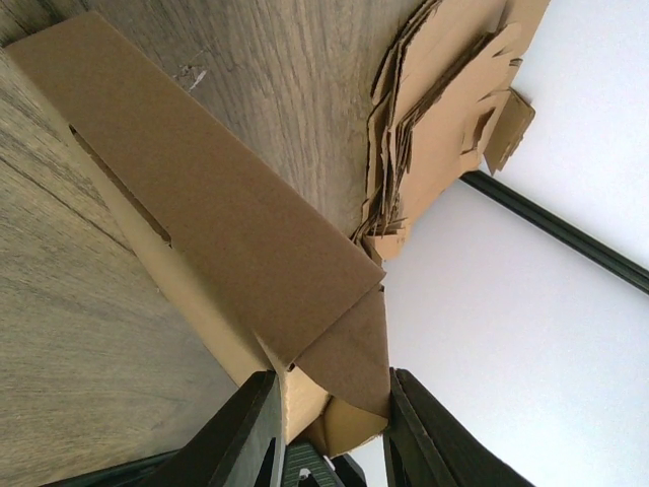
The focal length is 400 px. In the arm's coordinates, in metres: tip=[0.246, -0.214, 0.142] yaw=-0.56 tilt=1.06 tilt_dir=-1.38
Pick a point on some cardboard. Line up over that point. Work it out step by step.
Cardboard: at (274, 288)
Going straight down, the gripper lands at: (9, 117)
Offset right in the image ~ 0.007 m
Offset up in the image ~ 0.016 m, ignoring height (the point only appears below the landing spot because of the viewpoint)
Image right, in the arm's axes = (cos(yaw), sin(yaw)) = (cos(-0.56), sin(-0.56)) = (0.847, -0.531)
Image up, in the arm's axes = (-sin(yaw), cos(yaw)) = (0.531, 0.847)
Move = offset right * image right + offset up * image up = 0.007 * (0.847, -0.531) + 0.016 * (0.531, 0.847) = (0.014, 0.010) m
Target = tip + move = (0.246, -0.214) + (0.014, 0.010) = (0.260, -0.204) m
Length of the move = sqrt(0.014**2 + 0.010**2) = 0.017 m
Already lined up (within 0.02 m)? 0.017 < 0.02, so yes
